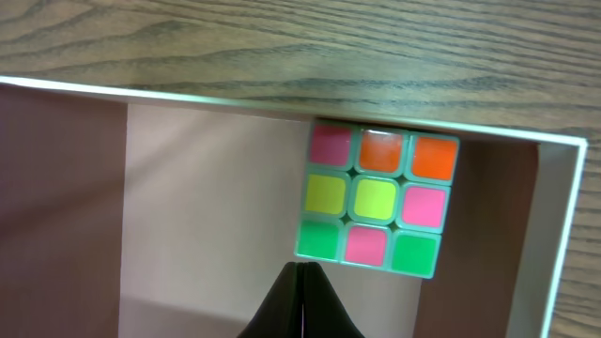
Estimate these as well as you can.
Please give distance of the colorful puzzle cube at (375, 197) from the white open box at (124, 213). 157 mm.
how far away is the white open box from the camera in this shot 189 mm.
